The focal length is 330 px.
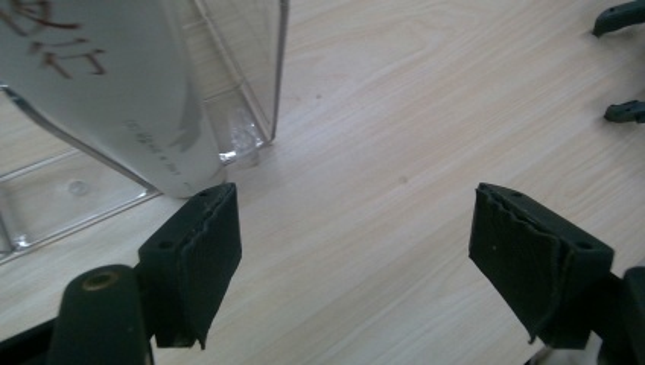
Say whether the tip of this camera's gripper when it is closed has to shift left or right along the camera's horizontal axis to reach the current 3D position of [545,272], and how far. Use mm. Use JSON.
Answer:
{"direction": "right", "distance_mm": 38}

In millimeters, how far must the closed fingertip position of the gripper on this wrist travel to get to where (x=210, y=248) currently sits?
51

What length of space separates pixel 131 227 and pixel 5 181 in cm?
7.4

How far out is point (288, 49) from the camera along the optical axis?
24.0 centimetres

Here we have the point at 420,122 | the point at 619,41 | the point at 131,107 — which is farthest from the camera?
the point at 619,41

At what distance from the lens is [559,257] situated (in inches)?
2.63

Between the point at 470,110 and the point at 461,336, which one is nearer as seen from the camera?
the point at 461,336

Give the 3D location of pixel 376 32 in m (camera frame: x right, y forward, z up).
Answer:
(0.042, 0.256, 0.117)

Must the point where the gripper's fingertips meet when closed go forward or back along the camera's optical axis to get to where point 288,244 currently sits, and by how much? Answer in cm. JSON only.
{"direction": "forward", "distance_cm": 10.0}

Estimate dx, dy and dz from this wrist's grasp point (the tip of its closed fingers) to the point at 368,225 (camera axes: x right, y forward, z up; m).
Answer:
(0.022, 0.112, -0.022)

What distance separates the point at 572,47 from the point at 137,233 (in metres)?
0.375

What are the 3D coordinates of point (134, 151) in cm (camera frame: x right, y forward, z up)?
(-6.5, 11.4, 1.1)

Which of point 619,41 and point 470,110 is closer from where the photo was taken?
point 470,110

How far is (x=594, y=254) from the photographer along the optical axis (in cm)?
6.2

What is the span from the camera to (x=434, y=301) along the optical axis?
0.224 meters

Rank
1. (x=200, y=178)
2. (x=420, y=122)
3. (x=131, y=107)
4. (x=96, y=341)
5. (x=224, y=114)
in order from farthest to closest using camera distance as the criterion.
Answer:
(x=420, y=122)
(x=224, y=114)
(x=200, y=178)
(x=131, y=107)
(x=96, y=341)

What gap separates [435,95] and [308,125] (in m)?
0.104

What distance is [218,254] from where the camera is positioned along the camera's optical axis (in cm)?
8.4

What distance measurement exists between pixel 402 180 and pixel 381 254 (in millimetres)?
55

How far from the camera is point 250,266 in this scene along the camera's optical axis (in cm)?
20.7

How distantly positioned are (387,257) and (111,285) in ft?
0.610

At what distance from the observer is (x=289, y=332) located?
0.668 ft

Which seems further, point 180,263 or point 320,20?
point 320,20

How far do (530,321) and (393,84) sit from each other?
0.205 meters

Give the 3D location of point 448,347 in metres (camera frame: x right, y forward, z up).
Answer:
(0.084, 0.220, -0.110)

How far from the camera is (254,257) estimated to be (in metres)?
0.208

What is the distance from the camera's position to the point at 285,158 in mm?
224
